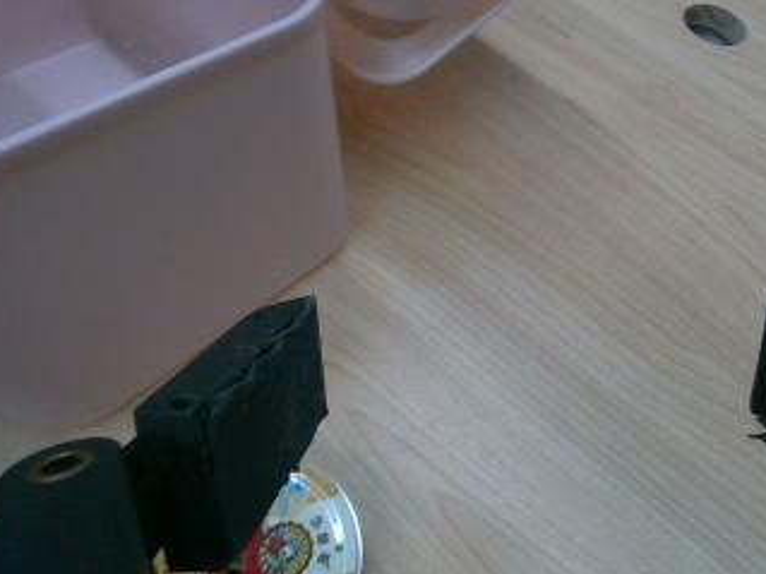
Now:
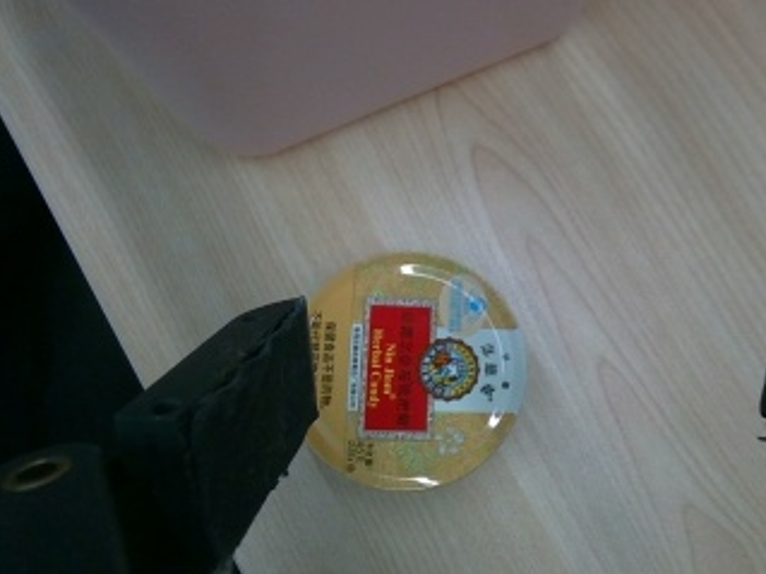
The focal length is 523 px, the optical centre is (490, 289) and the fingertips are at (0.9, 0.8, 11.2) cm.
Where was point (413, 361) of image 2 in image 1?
[250, 555]
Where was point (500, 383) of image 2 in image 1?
[334, 547]
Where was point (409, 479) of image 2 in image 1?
out of view
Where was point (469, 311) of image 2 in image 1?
[294, 493]
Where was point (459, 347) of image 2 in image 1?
[290, 527]
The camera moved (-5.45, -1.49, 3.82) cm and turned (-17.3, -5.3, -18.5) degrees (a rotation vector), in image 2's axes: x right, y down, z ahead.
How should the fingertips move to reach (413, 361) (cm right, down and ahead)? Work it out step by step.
Same point in image 1: (250, 555)
Lens distortion: small
Without the rotation = (250, 555) rotated by (17.3, 5.3, 18.5) degrees = (282, 304)
Disparity in x = 282 - 413 = -131 px
Pixels from centre = 282 - 490 = -208 px
Depth = (focal length × move right - pixels from centre × move ahead) / disparity = (523 × (-5.45) - (-208) × 3.82) / (-131) = (-2850.35 - (-794.56)) / (-131) = -2055.79 / (-131) = 15.7 cm
Right of the camera = (x - centre x) × depth / focal length = (413 - 490) × 15.7 / 523 = -2.3 cm
Down from the camera = (y - centre y) × depth / focal length = (361 - 289) × 15.7 / 523 = 2.2 cm
Offset = (right, down, depth) - fingertips = (-2.3, 2.2, 15.7) - (0.9, 0.8, 11.2) = (-3.2, 1.4, 4.5) cm
Between the fingers? no
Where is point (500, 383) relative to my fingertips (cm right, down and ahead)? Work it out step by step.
Same point in image 1: (334, 547)
Lens distortion: small
Without the rotation = (334, 547) rotated by (17.3, 5.3, 18.5) degrees = (353, 323)
Disparity in x = 353 - 500 = -147 px
Pixels from centre = 353 - 490 = -137 px
Depth = (focal length × move right - pixels from centre × move ahead) / disparity = (523 × (-5.45) - (-137) × 3.82) / (-147) = (-2850.35 - (-523.34)) / (-147) = -2327.01 / (-147) = 15.8 cm
Right of the camera = (x - centre x) × depth / focal length = (500 - 490) × 15.8 / 523 = 0.3 cm
Down from the camera = (y - centre y) × depth / focal length = (383 - 289) × 15.8 / 523 = 2.8 cm
Offset = (right, down, depth) - fingertips = (0.3, 2.8, 15.8) - (0.9, 0.8, 11.2) = (-0.6, 2.0, 4.6) cm
Between the fingers? no
